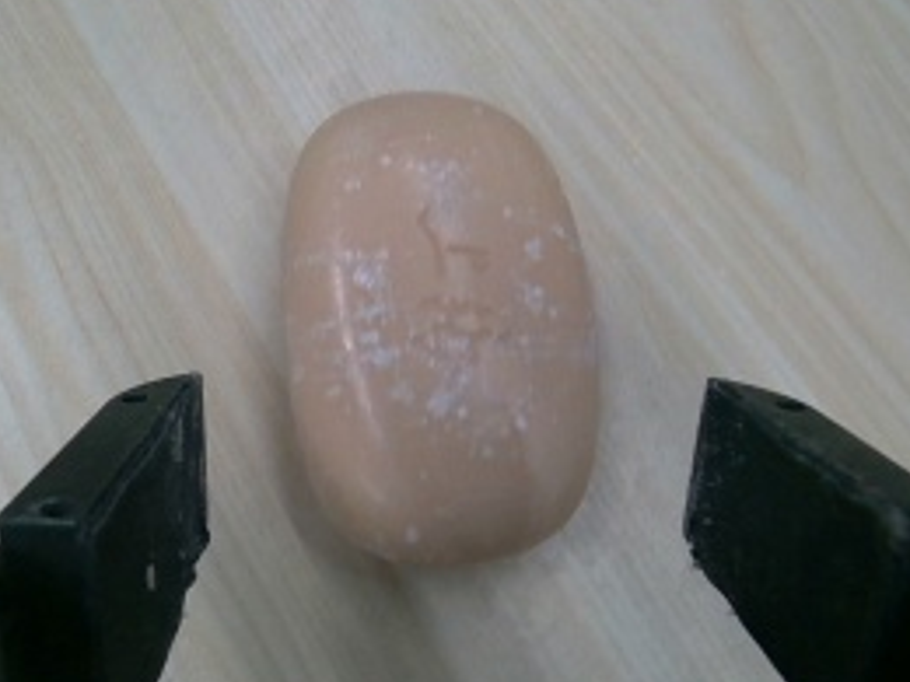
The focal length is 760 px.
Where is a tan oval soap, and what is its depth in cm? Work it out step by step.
Pixel: (439, 316)
Endpoints: (441, 96), (441, 561)
Span in the image = 561 - 96 = 465 px
Real span: about 8.8 cm
Depth = focal length * real span / span in the image = 760 * 8.8 / 465 = 14.4 cm
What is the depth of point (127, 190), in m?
0.160
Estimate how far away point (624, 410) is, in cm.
16.2
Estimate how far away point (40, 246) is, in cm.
15.5
